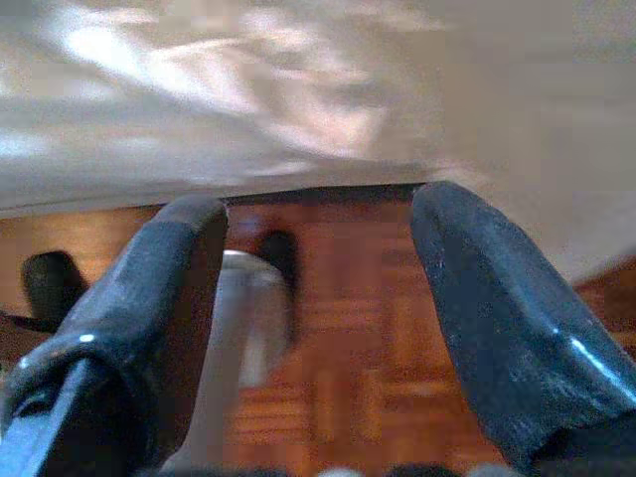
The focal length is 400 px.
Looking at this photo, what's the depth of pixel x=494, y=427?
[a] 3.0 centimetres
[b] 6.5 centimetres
b
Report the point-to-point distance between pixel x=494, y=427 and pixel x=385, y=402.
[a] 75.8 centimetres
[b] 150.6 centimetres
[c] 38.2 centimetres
a
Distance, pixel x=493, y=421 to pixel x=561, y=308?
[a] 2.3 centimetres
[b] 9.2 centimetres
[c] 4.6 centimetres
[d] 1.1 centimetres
a
